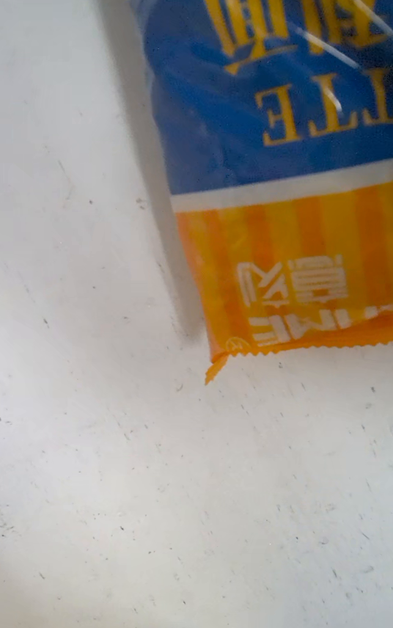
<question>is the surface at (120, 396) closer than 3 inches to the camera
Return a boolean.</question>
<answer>False</answer>
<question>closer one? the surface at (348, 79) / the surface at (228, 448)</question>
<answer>The surface at (348, 79)</answer>
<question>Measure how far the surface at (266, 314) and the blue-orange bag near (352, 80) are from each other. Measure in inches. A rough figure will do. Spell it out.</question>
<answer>Two inches</answer>
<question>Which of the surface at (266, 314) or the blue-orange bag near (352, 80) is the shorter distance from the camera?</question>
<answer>The blue-orange bag near (352, 80)</answer>
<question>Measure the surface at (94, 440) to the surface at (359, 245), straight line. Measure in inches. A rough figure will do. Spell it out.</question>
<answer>Five inches</answer>
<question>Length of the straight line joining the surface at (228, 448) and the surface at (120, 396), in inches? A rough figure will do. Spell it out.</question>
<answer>Two inches</answer>
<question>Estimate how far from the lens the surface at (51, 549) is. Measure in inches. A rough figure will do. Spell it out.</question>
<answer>Eight inches</answer>
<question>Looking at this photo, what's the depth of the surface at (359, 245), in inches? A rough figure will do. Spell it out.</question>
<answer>Four inches</answer>
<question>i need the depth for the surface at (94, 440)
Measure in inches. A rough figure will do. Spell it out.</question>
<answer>Seven inches</answer>
